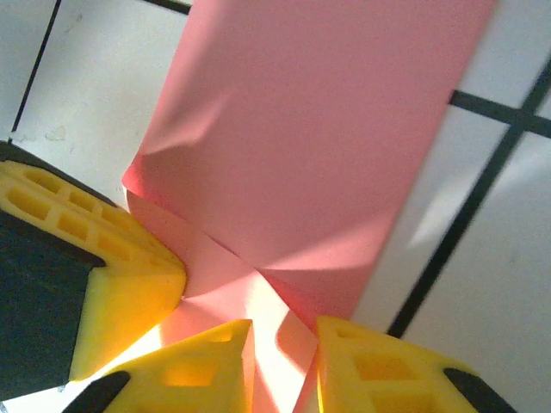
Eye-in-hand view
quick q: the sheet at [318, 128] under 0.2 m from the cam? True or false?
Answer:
true
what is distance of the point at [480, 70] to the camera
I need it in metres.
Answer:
0.083 m
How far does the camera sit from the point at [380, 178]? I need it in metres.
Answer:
0.093 m
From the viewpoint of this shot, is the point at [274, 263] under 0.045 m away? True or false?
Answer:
false
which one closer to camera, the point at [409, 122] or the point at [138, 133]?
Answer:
the point at [409, 122]
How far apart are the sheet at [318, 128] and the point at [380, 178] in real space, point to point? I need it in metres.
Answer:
0.024 m
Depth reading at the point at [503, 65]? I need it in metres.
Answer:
0.081 m
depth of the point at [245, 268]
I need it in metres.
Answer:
0.109 m
